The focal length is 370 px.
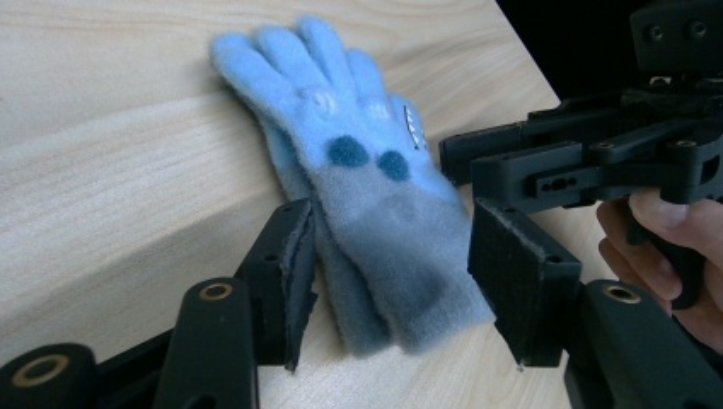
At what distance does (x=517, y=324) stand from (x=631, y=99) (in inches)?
6.14

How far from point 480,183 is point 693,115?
0.303 feet

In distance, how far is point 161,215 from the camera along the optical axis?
103 mm

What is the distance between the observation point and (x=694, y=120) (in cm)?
13.9

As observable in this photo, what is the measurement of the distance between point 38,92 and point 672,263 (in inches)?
9.57

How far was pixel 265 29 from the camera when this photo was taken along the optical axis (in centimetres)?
14.2

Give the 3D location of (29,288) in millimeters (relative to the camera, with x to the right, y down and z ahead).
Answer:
(-73, 18, 81)

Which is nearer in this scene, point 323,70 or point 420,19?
point 323,70

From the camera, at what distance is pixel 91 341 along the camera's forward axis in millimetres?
84

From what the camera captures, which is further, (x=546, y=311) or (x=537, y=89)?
(x=537, y=89)

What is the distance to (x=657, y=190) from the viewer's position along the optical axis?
0.132m

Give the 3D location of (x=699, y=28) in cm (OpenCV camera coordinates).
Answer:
(14.6, -7.6, 15.9)

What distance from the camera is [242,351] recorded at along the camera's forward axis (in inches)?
2.04

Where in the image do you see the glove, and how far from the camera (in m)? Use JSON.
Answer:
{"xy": [367, 179], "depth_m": 0.125}

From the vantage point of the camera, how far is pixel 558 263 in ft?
0.222

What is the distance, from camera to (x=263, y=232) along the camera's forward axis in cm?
8.1

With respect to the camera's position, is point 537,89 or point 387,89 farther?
point 537,89

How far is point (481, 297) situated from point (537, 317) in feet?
0.163
